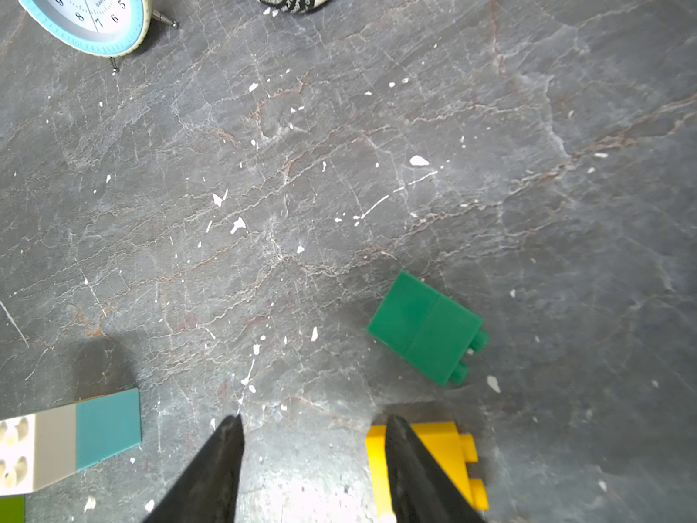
(1) Tell me which of the surface at (456, 132) and the surface at (312, 76) sits nearer to the lens.
A) the surface at (456, 132)
B) the surface at (312, 76)
Solution: A)
(2) Which one's nearer, the surface at (101, 27) or the surface at (284, 443)?
A) the surface at (284, 443)
B) the surface at (101, 27)
Solution: A)
(3) From where this photo was taken, how far away is the surface at (291, 242)?
A) 306 mm
B) 169 mm
C) 557 mm
Solution: B)
(4) How far into the scene is the surface at (334, 195), counting from the camera?
A) 167 mm
B) 95 mm
Solution: A)
